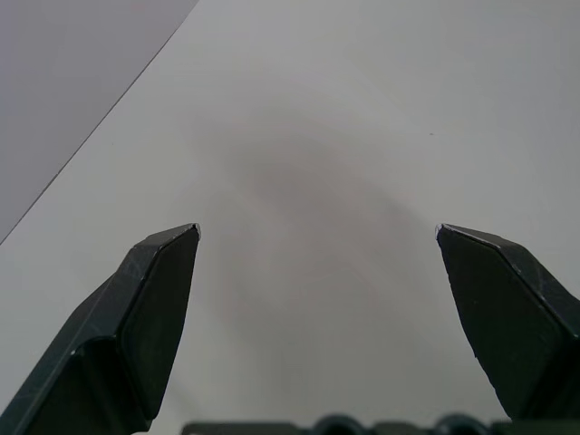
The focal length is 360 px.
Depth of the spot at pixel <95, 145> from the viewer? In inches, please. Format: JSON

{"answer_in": 9.5}

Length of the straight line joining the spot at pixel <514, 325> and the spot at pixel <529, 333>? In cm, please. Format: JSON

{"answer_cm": 0.4}

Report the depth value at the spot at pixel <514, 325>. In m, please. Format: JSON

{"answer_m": 0.069}

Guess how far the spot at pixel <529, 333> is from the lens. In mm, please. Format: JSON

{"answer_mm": 65}

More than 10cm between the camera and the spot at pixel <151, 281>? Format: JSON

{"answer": false}

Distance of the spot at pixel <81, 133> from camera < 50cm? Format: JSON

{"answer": true}

